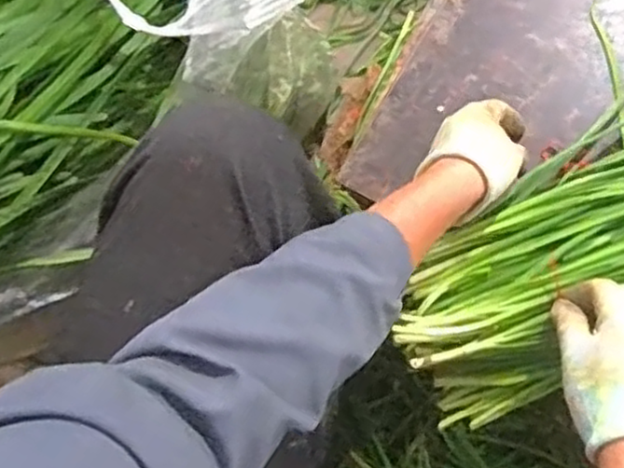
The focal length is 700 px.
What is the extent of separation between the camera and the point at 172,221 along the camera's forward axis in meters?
0.486

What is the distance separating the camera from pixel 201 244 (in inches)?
19.00

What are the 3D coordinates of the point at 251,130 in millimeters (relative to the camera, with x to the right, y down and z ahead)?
(-38, -71, 491)

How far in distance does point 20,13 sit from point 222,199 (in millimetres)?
293

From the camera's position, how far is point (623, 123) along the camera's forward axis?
64.0cm

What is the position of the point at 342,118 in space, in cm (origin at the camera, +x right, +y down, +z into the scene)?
(3.4, -12.3, 74.8)

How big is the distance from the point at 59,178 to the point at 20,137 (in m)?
0.044

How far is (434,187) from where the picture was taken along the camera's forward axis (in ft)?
1.724

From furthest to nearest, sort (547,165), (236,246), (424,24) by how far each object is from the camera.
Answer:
(424,24) > (547,165) > (236,246)

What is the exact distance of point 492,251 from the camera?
1.965 ft

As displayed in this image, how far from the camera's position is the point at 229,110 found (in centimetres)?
49.8

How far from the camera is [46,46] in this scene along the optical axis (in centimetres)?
62.1

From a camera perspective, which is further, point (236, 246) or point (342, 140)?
point (342, 140)

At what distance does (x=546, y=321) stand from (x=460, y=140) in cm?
16.3

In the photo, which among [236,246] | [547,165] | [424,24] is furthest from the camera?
[424,24]

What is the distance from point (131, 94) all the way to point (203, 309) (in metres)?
0.272

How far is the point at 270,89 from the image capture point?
70.2cm

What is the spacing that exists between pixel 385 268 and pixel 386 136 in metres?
0.243

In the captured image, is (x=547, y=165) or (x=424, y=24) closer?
(x=547, y=165)

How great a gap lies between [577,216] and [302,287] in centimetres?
26.2

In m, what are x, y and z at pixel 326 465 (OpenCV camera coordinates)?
(0.025, 0.261, 0.868)

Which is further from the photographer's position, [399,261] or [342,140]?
[342,140]

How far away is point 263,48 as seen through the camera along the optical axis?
2.182 ft
